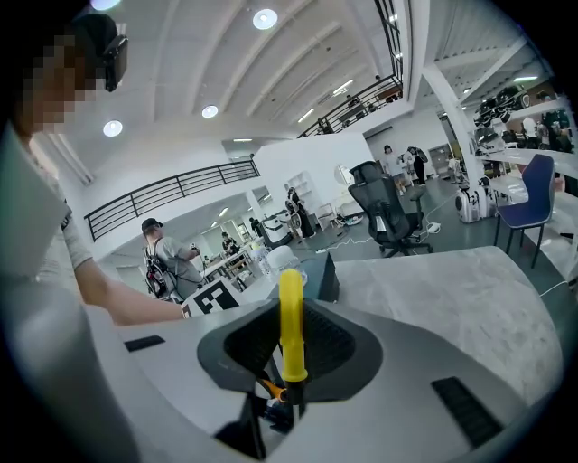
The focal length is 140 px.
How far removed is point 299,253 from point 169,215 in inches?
148.16

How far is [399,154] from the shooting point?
353.3cm

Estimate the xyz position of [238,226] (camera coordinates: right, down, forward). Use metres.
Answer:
(-2.521, -0.313, 6.301)

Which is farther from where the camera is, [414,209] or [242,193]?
[242,193]

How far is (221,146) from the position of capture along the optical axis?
4.426 meters

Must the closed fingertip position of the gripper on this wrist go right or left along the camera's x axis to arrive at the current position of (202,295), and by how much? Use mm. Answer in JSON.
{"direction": "left", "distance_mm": 116}

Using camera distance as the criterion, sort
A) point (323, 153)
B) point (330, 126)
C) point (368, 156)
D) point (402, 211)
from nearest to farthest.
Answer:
1. point (402, 211)
2. point (368, 156)
3. point (323, 153)
4. point (330, 126)

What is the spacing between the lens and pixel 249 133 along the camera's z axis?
518.5 centimetres

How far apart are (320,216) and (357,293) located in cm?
375.9

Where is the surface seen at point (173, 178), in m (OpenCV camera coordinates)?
(-3.618, -1.678, 3.270)

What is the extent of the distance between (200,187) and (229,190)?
3.172 ft

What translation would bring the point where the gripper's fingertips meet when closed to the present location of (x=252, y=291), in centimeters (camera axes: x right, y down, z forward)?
(-22.0, 28.8, 63.6)

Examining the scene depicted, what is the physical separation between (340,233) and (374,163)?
2.236 metres

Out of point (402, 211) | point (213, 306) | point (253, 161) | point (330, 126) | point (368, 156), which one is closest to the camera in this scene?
point (213, 306)

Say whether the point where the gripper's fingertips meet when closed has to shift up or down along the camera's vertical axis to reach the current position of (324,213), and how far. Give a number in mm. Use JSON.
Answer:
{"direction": "up", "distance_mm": 626}

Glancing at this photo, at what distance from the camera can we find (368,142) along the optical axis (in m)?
4.024

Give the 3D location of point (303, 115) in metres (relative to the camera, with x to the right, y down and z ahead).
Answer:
(0.670, -6.314, 5.970)

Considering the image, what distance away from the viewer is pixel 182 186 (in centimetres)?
346.3

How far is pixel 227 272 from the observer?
2.213 m

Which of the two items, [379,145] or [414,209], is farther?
[379,145]

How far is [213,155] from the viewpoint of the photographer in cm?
421.4

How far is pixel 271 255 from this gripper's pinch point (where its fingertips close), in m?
0.223

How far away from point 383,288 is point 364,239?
217.7cm

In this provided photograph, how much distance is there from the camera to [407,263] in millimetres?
383

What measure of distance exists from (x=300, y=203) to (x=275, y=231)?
1.421 meters

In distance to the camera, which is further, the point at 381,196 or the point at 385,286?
the point at 381,196

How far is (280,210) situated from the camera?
17.033ft
